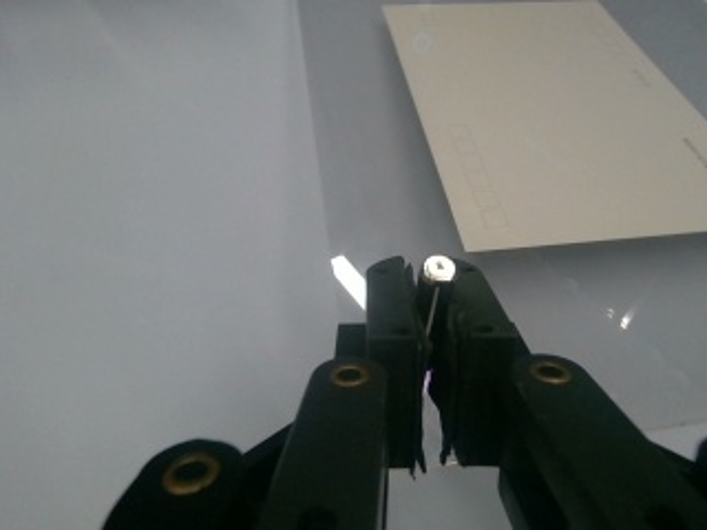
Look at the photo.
Taking depth into account, the spot at 465,385 and the small silver peg at 440,268 are 26 millimeters apart.
Looking through the camera, the small silver peg at 440,268 is about 94 millimeters away.
Taking the spot at 465,385 as the reference, the spot at 281,374 is farther away by 85 millimeters.
The spot at 1,429 appears at a camera distance of 151 millimeters.
